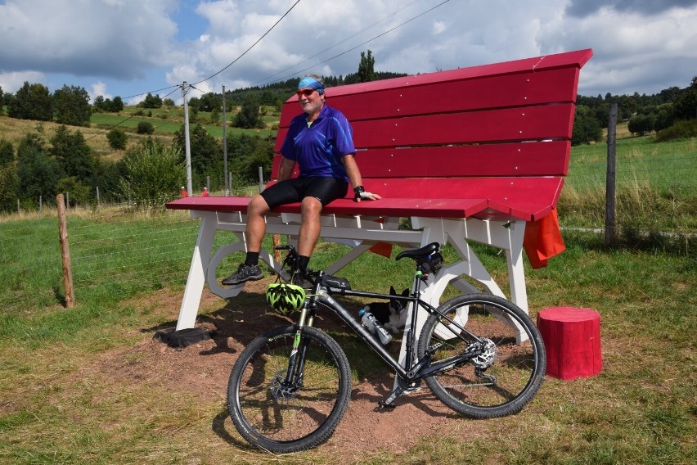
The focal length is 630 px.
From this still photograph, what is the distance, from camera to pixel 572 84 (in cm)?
409

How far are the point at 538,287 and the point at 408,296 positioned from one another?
277cm

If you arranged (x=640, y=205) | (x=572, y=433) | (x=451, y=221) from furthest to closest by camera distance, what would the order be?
(x=640, y=205) > (x=451, y=221) > (x=572, y=433)

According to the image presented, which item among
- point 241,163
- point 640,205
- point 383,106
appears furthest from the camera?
point 241,163

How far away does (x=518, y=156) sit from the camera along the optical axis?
429 centimetres

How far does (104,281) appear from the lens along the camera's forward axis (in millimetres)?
7930

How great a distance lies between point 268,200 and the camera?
418cm

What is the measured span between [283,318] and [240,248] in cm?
80

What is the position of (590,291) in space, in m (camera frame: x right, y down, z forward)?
(2.11, 0.51, 5.52)

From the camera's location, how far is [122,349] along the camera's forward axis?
4.91 m

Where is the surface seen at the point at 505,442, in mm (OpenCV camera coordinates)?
(726, 968, 2910)

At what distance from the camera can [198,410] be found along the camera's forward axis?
3611 millimetres

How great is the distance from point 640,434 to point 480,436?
27.8 inches

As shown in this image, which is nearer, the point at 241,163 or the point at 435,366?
the point at 435,366

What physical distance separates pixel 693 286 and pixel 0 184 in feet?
165

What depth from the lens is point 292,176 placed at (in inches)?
212

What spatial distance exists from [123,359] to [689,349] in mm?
3842

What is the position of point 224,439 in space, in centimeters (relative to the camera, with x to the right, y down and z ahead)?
(-63, 106, 323)

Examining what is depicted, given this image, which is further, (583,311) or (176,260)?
(176,260)

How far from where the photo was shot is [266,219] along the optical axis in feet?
15.0

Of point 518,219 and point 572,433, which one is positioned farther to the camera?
point 518,219

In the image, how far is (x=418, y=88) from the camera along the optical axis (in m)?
4.90

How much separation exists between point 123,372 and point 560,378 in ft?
9.44
